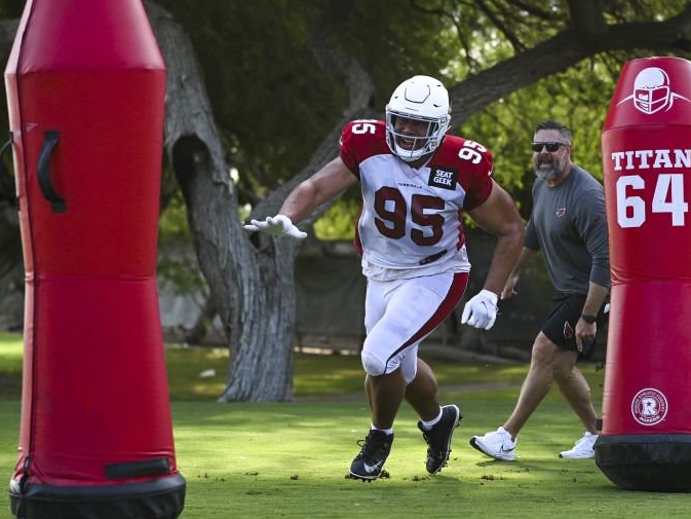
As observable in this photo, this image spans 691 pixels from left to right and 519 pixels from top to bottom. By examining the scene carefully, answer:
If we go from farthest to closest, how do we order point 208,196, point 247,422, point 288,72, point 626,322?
point 288,72 > point 208,196 > point 247,422 > point 626,322

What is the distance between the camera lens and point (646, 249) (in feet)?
48.5

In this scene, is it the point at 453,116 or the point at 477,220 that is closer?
the point at 477,220

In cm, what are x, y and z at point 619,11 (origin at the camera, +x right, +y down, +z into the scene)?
(355, -320, 3889)

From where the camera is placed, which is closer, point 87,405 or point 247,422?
point 87,405

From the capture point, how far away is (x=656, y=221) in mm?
14662

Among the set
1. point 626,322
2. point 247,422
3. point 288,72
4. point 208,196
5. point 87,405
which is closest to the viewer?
point 87,405

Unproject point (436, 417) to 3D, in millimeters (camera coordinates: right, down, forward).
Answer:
(511, 885, 16851)

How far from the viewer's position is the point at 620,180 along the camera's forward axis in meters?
14.9

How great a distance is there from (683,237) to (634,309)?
49 cm

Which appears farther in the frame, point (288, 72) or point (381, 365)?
point (288, 72)

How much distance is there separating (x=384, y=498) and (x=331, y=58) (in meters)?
21.0

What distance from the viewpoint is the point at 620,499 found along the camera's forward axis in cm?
1444

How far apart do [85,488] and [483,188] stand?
5310 mm

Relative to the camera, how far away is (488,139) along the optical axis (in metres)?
44.3

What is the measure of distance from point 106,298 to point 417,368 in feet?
18.8

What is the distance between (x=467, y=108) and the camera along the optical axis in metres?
35.2

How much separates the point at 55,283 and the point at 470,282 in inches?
1954

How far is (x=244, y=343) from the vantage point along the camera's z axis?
34258 mm

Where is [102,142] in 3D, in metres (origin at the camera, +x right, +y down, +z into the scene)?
(-0.89, -0.43, 11.03)

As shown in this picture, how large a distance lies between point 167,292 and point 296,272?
9.98 metres

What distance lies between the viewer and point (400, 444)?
21.0 m

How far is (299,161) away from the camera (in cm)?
4278
